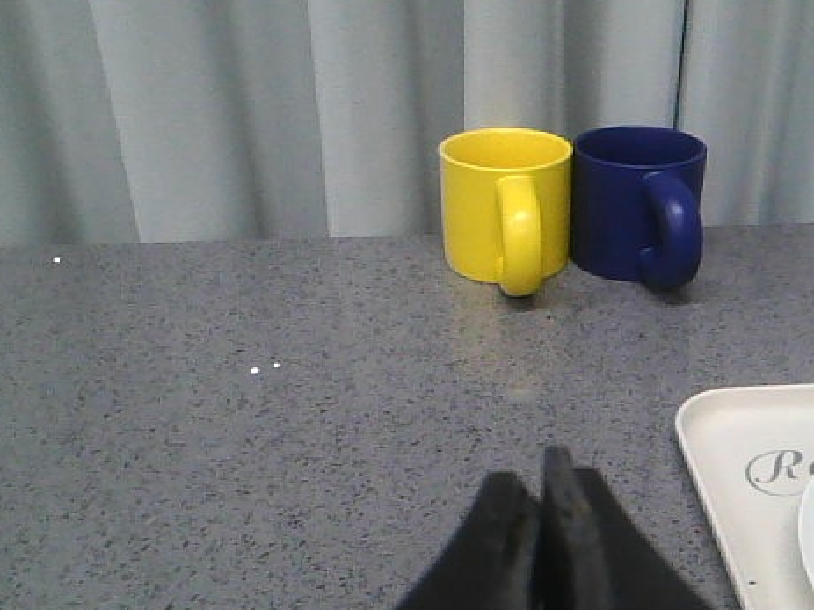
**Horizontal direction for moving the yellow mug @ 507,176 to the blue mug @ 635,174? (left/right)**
right

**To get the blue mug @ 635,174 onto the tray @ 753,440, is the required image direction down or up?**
down

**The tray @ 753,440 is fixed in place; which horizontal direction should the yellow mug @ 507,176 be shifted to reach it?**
right

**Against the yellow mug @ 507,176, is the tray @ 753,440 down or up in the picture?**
down

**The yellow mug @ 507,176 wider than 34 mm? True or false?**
true

